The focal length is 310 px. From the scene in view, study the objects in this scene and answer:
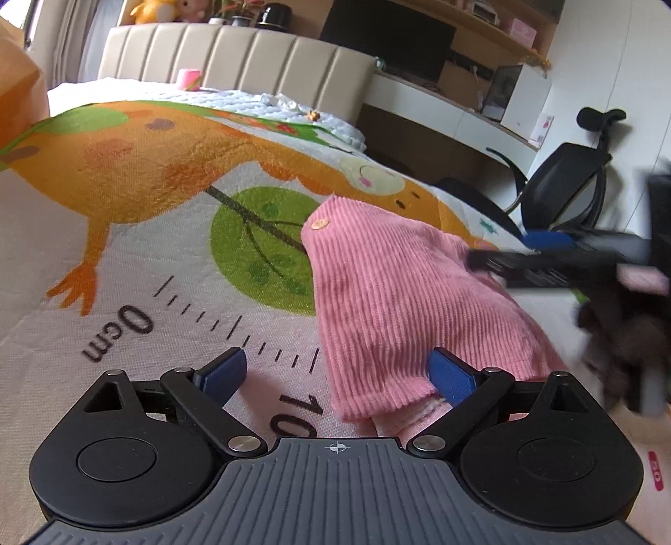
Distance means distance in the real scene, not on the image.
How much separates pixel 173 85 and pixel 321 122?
0.73 metres

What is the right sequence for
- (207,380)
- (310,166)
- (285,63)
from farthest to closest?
(285,63) → (310,166) → (207,380)

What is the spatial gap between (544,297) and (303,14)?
1914mm

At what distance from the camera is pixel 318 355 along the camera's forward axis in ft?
0.59

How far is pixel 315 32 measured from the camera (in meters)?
1.42

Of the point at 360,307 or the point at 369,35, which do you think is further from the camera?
the point at 369,35

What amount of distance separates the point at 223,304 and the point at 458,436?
0.495 feet

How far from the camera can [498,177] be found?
1.58 metres

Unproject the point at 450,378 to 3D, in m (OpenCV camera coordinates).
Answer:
(0.047, 0.042, 0.119)

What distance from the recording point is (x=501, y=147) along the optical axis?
4.313ft

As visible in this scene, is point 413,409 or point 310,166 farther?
point 310,166

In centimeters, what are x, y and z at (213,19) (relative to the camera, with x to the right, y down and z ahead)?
(-67.2, -140.9, 119.2)

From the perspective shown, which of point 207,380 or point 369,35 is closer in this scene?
point 207,380

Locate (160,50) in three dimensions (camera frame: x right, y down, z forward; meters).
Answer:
(-0.853, -1.098, 1.050)

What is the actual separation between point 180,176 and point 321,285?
0.16 meters

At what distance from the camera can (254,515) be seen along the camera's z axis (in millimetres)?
40

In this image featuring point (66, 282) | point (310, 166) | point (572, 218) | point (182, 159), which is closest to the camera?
point (66, 282)

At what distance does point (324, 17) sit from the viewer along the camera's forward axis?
1.37 m

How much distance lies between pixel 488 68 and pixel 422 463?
2172 millimetres

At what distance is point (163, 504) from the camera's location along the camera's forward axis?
1.50 inches

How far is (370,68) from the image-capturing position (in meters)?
1.14

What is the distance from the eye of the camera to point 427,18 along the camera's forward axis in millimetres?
1280

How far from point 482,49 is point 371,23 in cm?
71.3
